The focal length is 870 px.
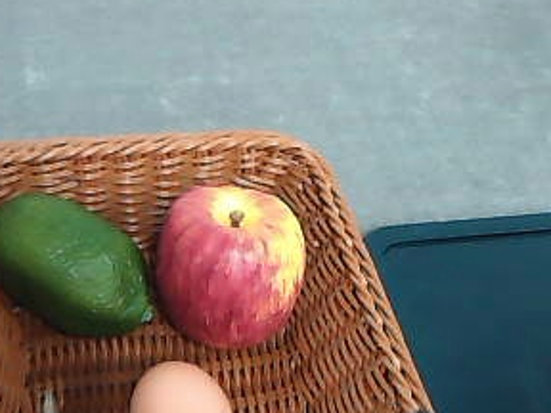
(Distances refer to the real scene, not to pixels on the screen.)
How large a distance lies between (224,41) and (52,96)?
130 millimetres

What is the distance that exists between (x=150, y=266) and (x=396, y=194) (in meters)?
0.18

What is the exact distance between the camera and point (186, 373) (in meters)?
0.37

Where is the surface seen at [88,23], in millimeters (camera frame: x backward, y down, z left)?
(-582, -122, 125)

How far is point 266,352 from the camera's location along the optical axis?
431 millimetres

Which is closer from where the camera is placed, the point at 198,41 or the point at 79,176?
the point at 79,176

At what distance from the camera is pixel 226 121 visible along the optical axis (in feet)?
1.79

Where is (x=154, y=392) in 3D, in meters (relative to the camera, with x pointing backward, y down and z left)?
(-0.366, 0.079, 0.052)

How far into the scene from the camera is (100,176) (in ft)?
1.41

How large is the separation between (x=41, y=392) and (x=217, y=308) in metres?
0.09

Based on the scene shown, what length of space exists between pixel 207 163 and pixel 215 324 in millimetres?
92

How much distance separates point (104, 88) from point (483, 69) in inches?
10.69

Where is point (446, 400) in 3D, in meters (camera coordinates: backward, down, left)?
(-0.442, 0.099, -0.087)

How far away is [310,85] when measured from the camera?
58.5 cm

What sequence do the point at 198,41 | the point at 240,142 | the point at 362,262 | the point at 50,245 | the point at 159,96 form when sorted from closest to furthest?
the point at 50,245 < the point at 362,262 < the point at 240,142 < the point at 159,96 < the point at 198,41

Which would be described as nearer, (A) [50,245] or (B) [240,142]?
(A) [50,245]

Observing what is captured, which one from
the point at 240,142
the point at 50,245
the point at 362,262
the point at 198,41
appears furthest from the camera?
the point at 198,41

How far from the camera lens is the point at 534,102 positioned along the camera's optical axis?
0.62 m

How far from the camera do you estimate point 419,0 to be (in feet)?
2.21

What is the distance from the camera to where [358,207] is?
0.52 m

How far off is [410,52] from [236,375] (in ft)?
1.01

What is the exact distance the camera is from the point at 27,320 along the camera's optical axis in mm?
414

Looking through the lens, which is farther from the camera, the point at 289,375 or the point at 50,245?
the point at 289,375
